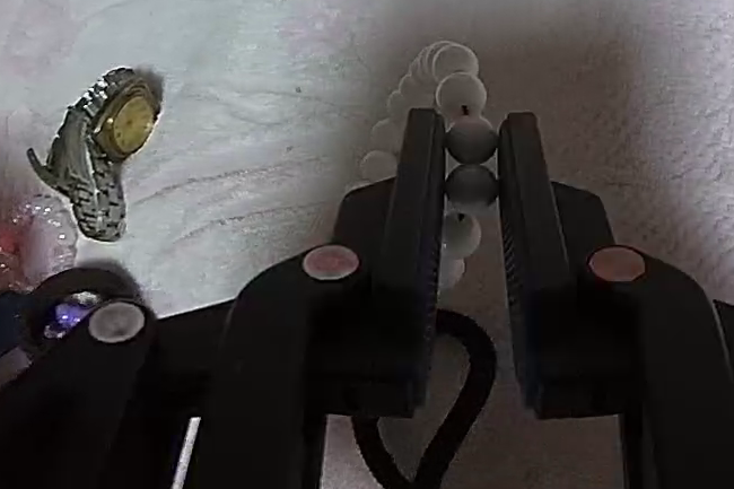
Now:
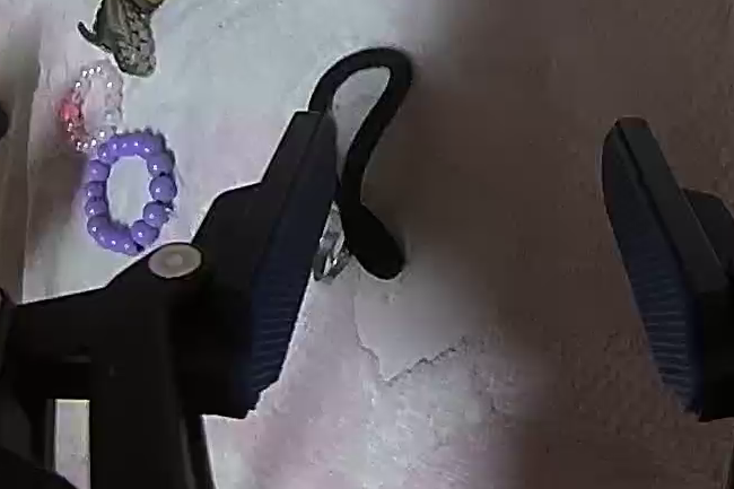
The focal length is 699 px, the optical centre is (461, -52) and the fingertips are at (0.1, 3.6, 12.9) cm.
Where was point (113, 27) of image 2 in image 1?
[74, 171]
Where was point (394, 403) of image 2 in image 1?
out of view
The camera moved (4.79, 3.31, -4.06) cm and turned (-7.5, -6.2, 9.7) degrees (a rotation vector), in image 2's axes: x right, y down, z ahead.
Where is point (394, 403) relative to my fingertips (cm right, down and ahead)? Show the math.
In image 1: out of view, so can't triangulate
Depth by eye ~ 14.6 cm
Right of the camera ~ -1.7 cm
Down from the camera ~ 11.3 cm
Offset = (right, down, depth) - fingertips = (-1.7, 11.3, 14.6) - (0.1, 3.6, 12.9) = (-1.8, 7.7, 1.7) cm
Between the fingers? no
